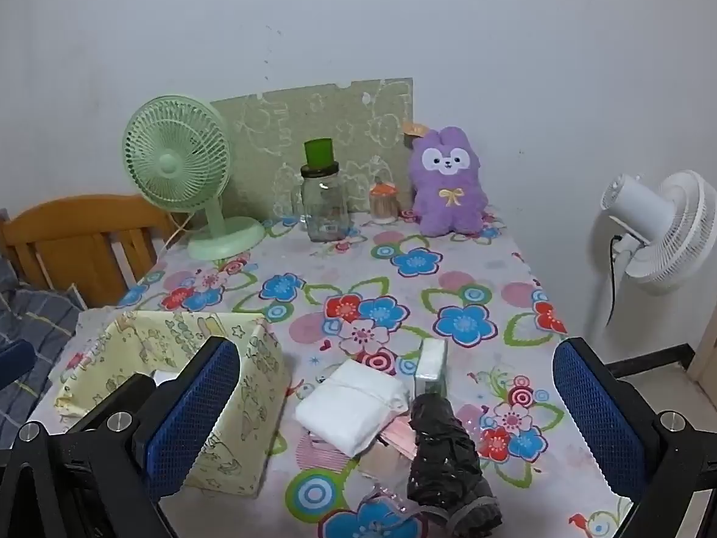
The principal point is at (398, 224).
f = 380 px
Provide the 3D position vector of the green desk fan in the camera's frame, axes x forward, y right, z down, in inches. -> (20.8, -14.4, -6.0)
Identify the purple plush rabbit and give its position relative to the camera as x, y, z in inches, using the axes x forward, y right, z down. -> (26.7, 4.0, -2.2)
